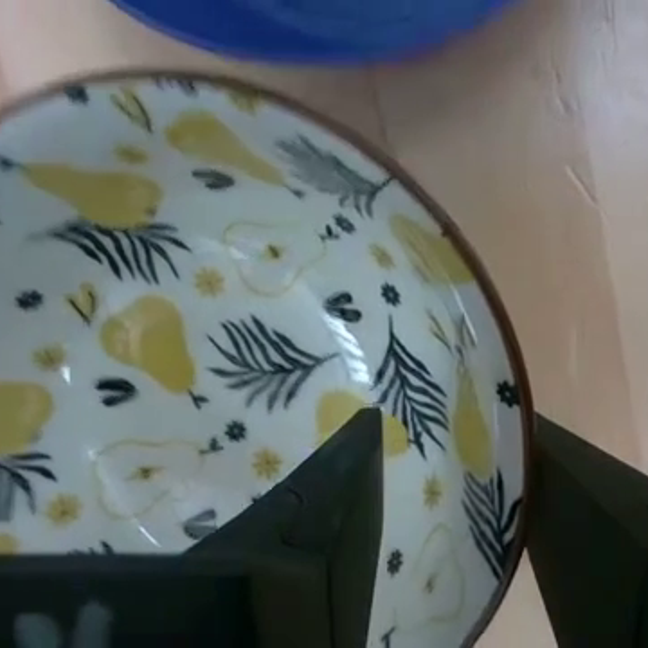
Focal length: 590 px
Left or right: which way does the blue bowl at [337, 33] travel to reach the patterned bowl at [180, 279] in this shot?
left
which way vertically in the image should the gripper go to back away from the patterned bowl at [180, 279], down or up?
down
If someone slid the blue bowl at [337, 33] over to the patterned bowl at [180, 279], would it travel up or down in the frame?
down
